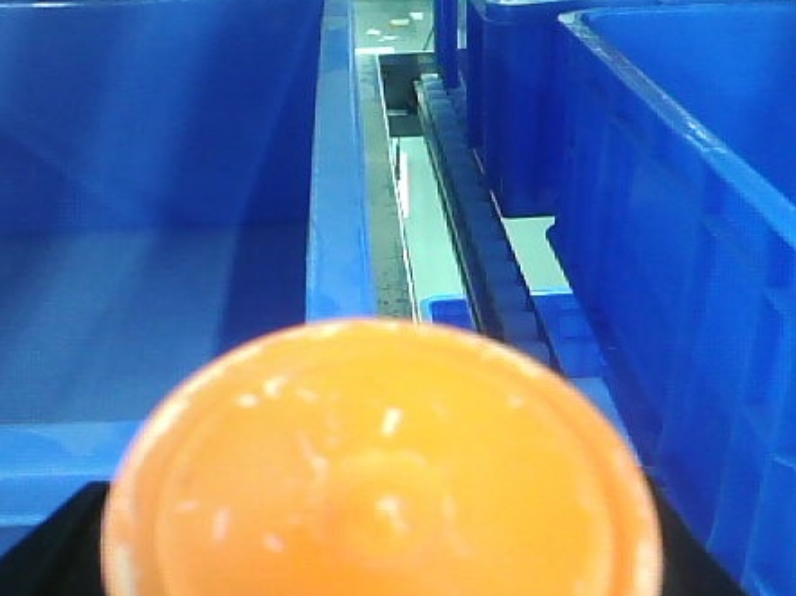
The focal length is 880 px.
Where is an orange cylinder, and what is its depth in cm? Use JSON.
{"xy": [380, 537], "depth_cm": 7.7}
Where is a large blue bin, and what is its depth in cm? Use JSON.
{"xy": [63, 200], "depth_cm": 63.9}
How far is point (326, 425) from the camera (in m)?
0.086
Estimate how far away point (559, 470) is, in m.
0.084
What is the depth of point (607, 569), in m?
0.076
